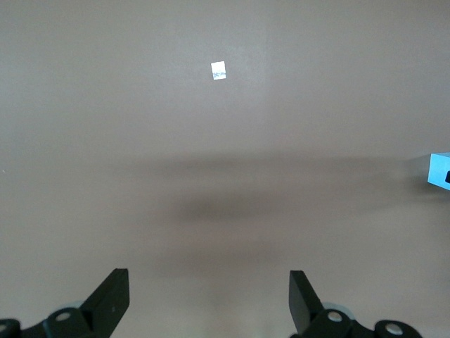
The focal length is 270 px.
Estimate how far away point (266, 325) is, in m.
0.648
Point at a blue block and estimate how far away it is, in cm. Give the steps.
Location: (439, 161)
Edge pixels: (438, 153), (438, 186)
Apparent span = 186 - 153 = 33 px
Physical span ≈ 6.4 cm
Distance = focal length · physical span / apparent span = 270 · 6.4 / 33 = 52.4 cm
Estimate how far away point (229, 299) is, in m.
0.628
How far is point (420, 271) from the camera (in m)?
0.611
